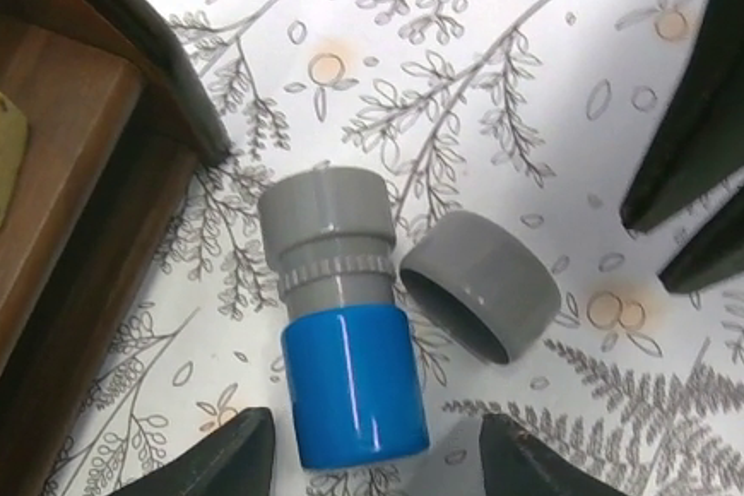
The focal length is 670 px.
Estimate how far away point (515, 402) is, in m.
0.155
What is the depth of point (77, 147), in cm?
12.4
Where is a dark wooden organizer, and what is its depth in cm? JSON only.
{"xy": [21, 12], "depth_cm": 12.6}
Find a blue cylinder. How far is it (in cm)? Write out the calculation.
Position in the image: (354, 390)
Edges: (341, 307), (367, 464)
Size in pixels = √((367 − 341)² + (464 − 307)²) = 159 px
Real size ≈ 3.1 cm
Depth = focal length × real size ÷ size in pixels = 670 × 3.1 ÷ 159 = 13.1 cm
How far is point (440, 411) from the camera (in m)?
0.155
